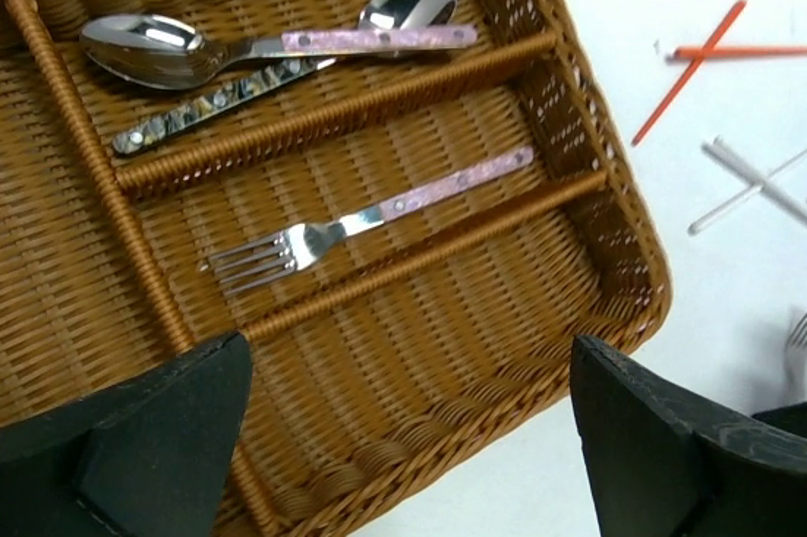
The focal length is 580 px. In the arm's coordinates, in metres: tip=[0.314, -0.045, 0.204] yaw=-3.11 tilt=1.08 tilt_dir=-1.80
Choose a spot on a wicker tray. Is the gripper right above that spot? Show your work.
Wicker tray: pixel (402, 353)
Going straight down, the gripper lands at: (277, 353)
Error right in the picture ≈ 0.073 m
Error up in the picture ≈ 0.000 m
Picture right, in the arm's axes = (cos(yaw), sin(yaw)) = (cos(-3.11), sin(-3.11)) = (-1.000, -0.032)
Picture up, in the arm's axes = (-sin(yaw), cos(yaw)) = (0.032, -1.000)
Move = error right × picture right + error up × picture up = 0.073 × (-1.000, -0.032) + 0.000 × (0.032, -1.000) = (-0.073, -0.002) m
Goal = tip + move = (0.314, -0.045) + (-0.073, -0.002) = (0.241, -0.047) m
Length of the move = √((-0.073)² + (-0.002)²) = 0.073 m
Lined up (within 0.02 m)? 0.073 ≥ 0.02, so no
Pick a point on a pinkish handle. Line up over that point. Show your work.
Pinkish handle: pixel (441, 189)
Going straight down, the gripper lands at: (277, 353)
Error right in the picture ≈ 0.091 m
Error up in the picture ≈ 0.098 m
Picture right, in the arm's axes = (cos(yaw), sin(yaw)) = (cos(-3.11), sin(-3.11)) = (-1.000, -0.032)
Picture up, in the arm's axes = (-sin(yaw), cos(yaw)) = (0.032, -1.000)
Move = error right × picture right + error up × picture up = 0.091 × (-1.000, -0.032) + 0.098 × (0.032, -1.000) = (-0.088, -0.101) m
Goal = tip + move = (0.314, -0.045) + (-0.088, -0.101) = (0.226, -0.146) m
Length of the move = √((-0.088)² + (-0.101)²) = 0.134 m
Lined up already (within 0.02 m)? 0.134 ≥ 0.02, so no
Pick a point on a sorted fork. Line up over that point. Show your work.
Sorted fork: pixel (295, 248)
Going straight down, the gripper lands at: (277, 353)
Error right in the picture ≈ 0.007 m
Error up in the picture ≈ 0.058 m
Picture right, in the arm's axes = (cos(yaw), sin(yaw)) = (cos(-3.11), sin(-3.11)) = (-1.000, -0.032)
Picture up, in the arm's axes = (-sin(yaw), cos(yaw)) = (0.032, -1.000)
Move = error right × picture right + error up × picture up = 0.007 × (-1.000, -0.032) + 0.058 × (0.032, -1.000) = (-0.005, -0.058) m
Goal = tip + move = (0.314, -0.045) + (-0.005, -0.058) = (0.309, -0.103) m
Length of the move = √((-0.005)² + (-0.058)²) = 0.058 m
Lined up already (within 0.02 m)? 0.058 ≥ 0.02, so no
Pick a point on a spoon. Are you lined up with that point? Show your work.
Spoon: pixel (418, 2)
Going straight down, the gripper lands at: (277, 353)
Error right in the picture ≈ 0.066 m
Error up in the picture ≈ 0.203 m
Picture right, in the arm's axes = (cos(yaw), sin(yaw)) = (cos(-3.11), sin(-3.11)) = (-1.000, -0.032)
Picture up, in the arm's axes = (-sin(yaw), cos(yaw)) = (0.032, -1.000)
Move = error right × picture right + error up × picture up = 0.066 × (-1.000, -0.032) + 0.203 × (0.032, -1.000) = (-0.060, -0.205) m
Goal = tip + move = (0.314, -0.045) + (-0.060, -0.205) = (0.254, -0.250) m
Length of the move = √((-0.060)² + (-0.205)²) = 0.214 m
Lined up (within 0.02 m)? 0.214 ≥ 0.02, so no
